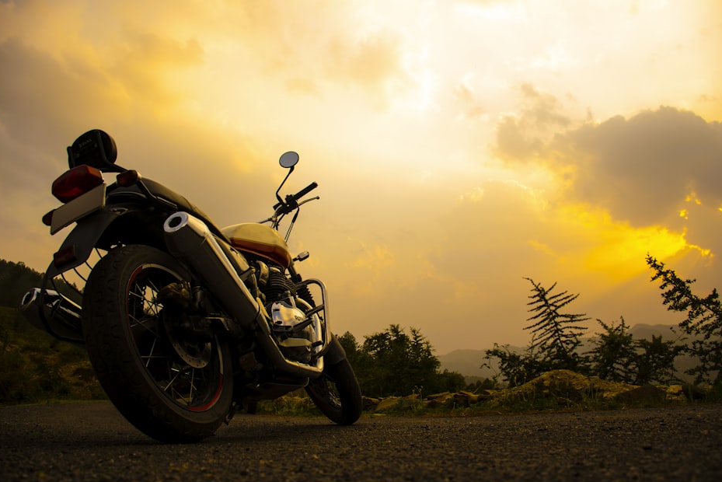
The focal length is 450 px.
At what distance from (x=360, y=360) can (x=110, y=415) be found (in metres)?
6.38

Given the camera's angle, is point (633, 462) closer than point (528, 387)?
Yes

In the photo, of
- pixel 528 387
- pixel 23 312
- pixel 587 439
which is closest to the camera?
pixel 587 439

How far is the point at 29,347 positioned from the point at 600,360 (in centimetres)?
1713

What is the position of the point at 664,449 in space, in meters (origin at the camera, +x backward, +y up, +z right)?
(-1.87, -0.88, 1.28)

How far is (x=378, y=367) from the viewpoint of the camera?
441 inches

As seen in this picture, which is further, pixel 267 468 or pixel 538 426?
pixel 538 426

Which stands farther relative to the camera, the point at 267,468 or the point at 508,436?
the point at 508,436

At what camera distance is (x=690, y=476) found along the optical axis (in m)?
1.38

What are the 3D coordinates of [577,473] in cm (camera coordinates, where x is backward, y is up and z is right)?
(-153, -80, 75)

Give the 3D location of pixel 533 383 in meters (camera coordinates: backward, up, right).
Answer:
(-6.67, -2.13, 2.58)

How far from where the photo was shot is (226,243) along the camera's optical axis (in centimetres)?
325

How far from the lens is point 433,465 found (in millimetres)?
1784

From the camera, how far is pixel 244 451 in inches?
92.0

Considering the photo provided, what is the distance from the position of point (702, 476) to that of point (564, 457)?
1.86ft

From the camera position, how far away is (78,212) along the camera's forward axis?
2.64 meters

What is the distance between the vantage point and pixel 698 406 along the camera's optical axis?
466cm

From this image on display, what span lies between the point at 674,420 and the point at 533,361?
559 centimetres

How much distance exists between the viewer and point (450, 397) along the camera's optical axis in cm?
716

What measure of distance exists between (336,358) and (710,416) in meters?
3.16

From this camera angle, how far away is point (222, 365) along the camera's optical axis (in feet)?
9.83

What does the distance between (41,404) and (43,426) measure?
22.1ft

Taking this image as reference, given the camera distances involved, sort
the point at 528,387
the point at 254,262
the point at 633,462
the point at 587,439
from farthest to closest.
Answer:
the point at 528,387
the point at 254,262
the point at 587,439
the point at 633,462
